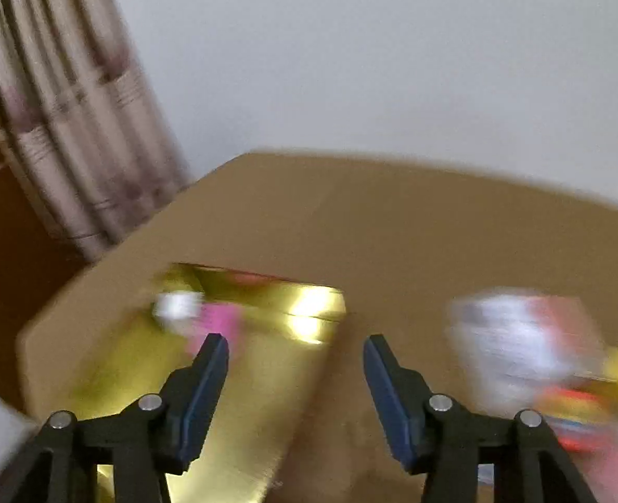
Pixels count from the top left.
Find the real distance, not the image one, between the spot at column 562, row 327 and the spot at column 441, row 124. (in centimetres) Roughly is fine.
29 centimetres
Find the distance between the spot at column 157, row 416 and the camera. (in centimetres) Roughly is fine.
7 centimetres
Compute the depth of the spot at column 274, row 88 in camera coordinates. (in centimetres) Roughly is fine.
47 centimetres
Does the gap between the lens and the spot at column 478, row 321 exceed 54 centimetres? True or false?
false
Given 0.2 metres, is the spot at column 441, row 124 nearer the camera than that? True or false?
false
